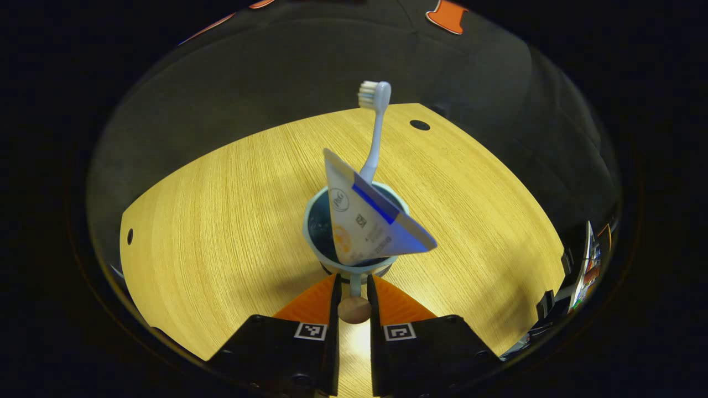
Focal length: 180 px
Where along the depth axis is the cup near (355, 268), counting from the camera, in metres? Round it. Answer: 0.12 m
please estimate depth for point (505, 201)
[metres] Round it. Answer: 0.29 m
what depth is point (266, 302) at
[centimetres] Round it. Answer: 18 cm
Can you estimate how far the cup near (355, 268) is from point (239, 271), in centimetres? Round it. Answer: 19 cm
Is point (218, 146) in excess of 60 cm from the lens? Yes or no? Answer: No
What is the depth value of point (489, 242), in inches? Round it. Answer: 9 in
